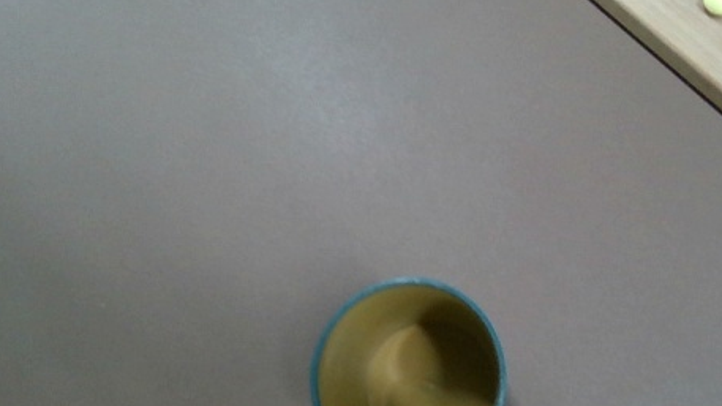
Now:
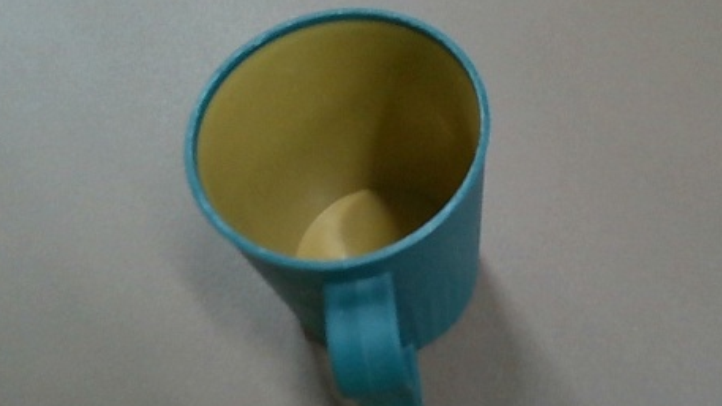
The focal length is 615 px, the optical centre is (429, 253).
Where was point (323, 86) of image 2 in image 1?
[389, 302]
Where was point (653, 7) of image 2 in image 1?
[642, 152]
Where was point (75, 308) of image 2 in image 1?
out of view
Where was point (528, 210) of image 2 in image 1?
[537, 341]
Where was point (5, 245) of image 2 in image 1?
[155, 364]
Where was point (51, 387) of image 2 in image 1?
out of view
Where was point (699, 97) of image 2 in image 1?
[673, 240]
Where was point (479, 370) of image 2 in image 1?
out of view
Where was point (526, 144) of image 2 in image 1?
[536, 283]
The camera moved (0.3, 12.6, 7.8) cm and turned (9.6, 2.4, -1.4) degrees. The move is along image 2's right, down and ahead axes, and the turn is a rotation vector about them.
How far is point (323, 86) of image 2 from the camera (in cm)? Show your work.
Match in image 1: (389, 302)
Lens distortion: small
With the camera's turn undone = (389, 302) rotated by (-9.6, -2.4, 1.4) degrees = (359, 407)
Disparity in y = 407 − 86 = 321 px
Pixels from centre = 407 − 253 = 154 px
Depth = (focal length × move down − pixels from centre × move ahead) ÷ disparity = (615 × 12.6 − 154 × 7.8) ÷ 321 = (7749 − 1201.2) ÷ 321 = 6547.8 ÷ 321 = 20.4 cm
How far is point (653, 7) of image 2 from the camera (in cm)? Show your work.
Match in image 1: (642, 152)
Lens distortion: small
With the camera's turn undone = (642, 152) rotated by (-9.6, -2.4, 1.4) degrees = (612, 261)
Disparity in y = 261 − 7 = 254 px
Pixels from centre = 261 − 253 = 8 px
Depth = (focal length × move down − pixels from centre × move ahead) ÷ disparity = (615 × 12.6 − 8 × 7.8) ÷ 254 = (7749 − 62.4) ÷ 254 = 7686.6 ÷ 254 = 30.3 cm
